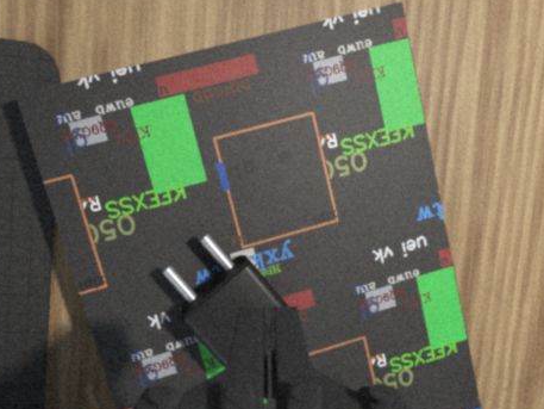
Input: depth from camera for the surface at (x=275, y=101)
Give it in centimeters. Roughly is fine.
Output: approx. 23 cm
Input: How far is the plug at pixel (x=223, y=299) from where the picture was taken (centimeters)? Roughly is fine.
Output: approx. 21 cm
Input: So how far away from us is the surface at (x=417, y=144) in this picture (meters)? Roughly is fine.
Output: approx. 0.24 m
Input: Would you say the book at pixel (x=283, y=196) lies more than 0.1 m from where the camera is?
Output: yes
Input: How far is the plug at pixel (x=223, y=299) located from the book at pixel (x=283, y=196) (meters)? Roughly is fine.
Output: approx. 0.05 m
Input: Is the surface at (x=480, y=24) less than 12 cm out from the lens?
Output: no
